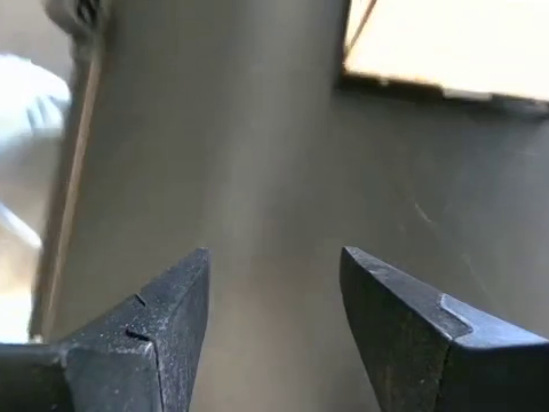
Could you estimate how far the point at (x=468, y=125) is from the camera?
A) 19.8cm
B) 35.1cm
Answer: B)
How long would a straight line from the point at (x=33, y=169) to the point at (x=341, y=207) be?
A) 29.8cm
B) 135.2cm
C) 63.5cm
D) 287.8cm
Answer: A)
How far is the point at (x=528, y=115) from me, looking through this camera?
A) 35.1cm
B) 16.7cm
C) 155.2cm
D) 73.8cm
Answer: A)
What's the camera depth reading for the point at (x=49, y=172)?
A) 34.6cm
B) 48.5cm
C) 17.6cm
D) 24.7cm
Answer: A)
